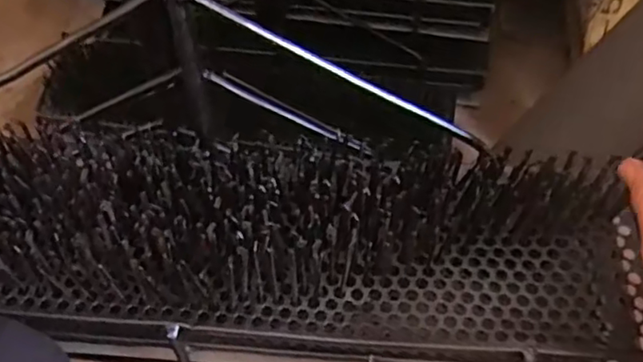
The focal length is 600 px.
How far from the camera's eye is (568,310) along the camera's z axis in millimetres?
389

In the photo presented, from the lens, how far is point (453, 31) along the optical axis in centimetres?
86.2

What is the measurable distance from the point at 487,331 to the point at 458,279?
38 millimetres

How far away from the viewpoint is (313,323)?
1.257 feet

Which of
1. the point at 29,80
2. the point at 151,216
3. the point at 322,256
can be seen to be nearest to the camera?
the point at 151,216

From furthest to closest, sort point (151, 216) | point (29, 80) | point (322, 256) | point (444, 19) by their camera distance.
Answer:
1. point (29, 80)
2. point (444, 19)
3. point (322, 256)
4. point (151, 216)

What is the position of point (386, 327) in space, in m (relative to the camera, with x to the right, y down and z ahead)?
(0.042, 0.095, 0.384)

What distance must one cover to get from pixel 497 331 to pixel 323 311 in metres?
0.110

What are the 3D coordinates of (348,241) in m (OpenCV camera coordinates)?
(0.018, 0.042, 0.410)

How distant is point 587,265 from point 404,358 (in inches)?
5.34

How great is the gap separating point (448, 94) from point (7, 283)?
0.639m

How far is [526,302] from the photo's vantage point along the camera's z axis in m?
0.395

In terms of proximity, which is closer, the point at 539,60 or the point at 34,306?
the point at 34,306

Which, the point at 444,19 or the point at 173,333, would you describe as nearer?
the point at 173,333

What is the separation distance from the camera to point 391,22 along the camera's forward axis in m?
0.859

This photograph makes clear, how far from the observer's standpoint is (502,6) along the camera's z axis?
1064 mm

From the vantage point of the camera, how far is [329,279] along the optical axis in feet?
1.323

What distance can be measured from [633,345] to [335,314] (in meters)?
0.195

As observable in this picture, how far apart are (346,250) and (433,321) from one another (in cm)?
7.3

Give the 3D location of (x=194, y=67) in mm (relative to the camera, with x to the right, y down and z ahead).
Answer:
(-82, -73, 385)

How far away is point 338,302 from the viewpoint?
15.56 inches

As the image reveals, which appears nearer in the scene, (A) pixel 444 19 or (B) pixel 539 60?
(A) pixel 444 19

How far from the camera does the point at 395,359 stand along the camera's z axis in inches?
15.80
